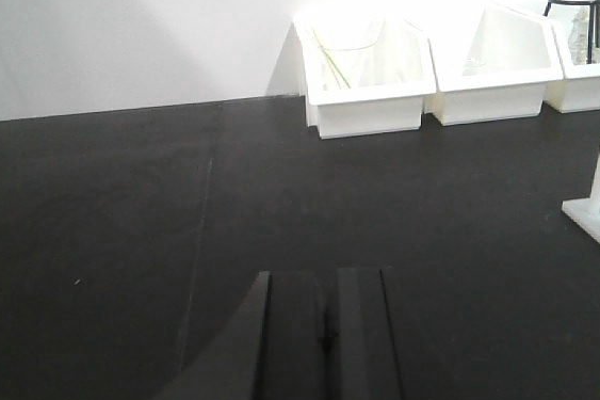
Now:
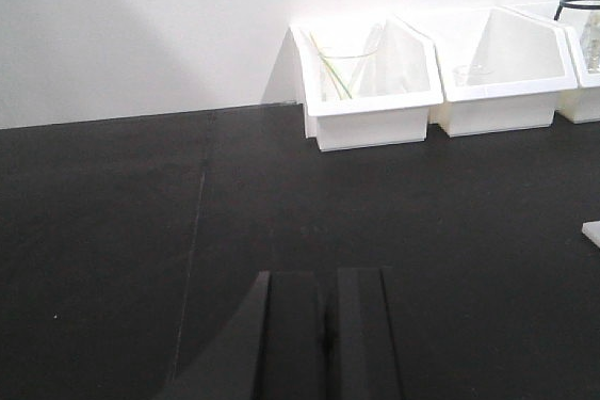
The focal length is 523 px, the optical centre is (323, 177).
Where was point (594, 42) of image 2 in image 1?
[581, 36]
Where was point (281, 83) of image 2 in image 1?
[285, 76]
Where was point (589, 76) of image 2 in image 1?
[574, 67]
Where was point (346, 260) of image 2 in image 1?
[344, 234]
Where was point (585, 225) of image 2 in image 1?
[564, 203]
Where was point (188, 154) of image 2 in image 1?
[196, 141]
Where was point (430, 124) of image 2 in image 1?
[424, 113]
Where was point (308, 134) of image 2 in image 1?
[309, 123]
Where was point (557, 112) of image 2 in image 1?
[545, 102]
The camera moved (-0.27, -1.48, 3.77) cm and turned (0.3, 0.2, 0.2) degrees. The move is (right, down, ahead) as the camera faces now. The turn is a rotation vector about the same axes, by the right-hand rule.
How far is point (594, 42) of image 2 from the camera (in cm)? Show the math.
Match in image 1: (581, 36)
Lens distortion: small
Without the rotation = (581, 36) rotated by (-0.3, -0.2, -0.2) degrees = (578, 38)
Shift in x = 578 - 594 = -16 px
Pixels from centre = 578 - 323 = 255 px
Depth = (focal length × move right - pixels from centre × move ahead) / shift = (523 × (-0.27) - 255 × 3.77) / (-16) = (-141.21 - 961.35) / (-16) = -1102.56 / (-16) = 68.9 cm
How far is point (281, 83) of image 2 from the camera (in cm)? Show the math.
Match in image 1: (285, 76)
Lens distortion: small
Without the rotation = (285, 76) rotated by (-0.3, -0.2, -0.2) degrees = (283, 79)
Shift in y = 79 - 83 = -4 px, too small to triangulate
Depth by eye ≈ 79.7 cm
